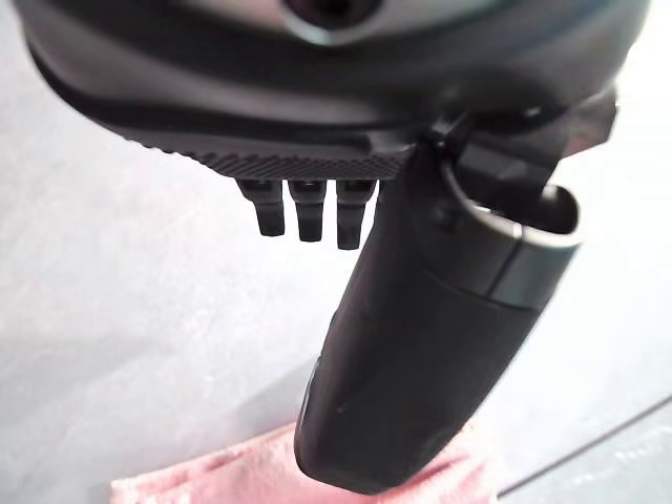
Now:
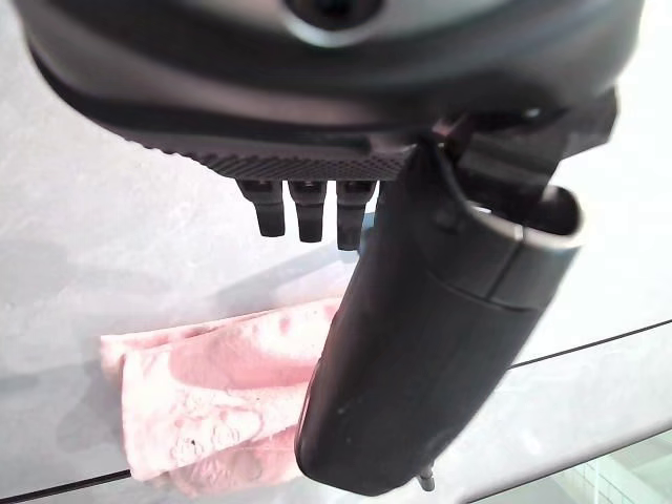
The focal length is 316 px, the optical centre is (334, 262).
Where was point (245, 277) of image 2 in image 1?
moved
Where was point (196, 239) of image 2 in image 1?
moved
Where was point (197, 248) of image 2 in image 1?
moved
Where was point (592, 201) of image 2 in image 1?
[580, 323]
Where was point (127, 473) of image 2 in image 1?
out of view
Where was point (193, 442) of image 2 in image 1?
out of view
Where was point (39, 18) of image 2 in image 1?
on the gripper
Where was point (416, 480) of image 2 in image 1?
out of view
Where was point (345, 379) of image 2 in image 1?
on the gripper
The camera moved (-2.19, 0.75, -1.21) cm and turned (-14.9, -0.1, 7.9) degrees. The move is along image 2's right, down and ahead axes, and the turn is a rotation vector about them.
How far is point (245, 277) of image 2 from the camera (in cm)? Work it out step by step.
In image 1: it moved, so can't triangulate
Depth by eye ≈ 5.1 cm
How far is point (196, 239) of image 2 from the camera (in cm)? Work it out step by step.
In image 1: it moved, so can't triangulate
Depth by eye ≈ 4.6 cm
